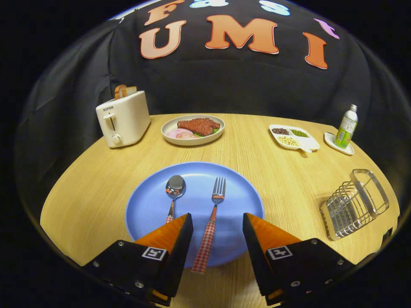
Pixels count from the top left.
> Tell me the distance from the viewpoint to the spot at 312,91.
48.3 centimetres.
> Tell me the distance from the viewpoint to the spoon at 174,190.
21.6 centimetres.
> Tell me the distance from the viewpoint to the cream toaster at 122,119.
32.5 centimetres.
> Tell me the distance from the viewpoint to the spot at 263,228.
9.7 centimetres.
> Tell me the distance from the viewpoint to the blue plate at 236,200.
20.2 centimetres.
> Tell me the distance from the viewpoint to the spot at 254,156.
31.5 centimetres.
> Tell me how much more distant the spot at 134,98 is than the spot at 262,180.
9.4 centimetres.
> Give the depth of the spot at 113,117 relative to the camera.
30.6 centimetres.
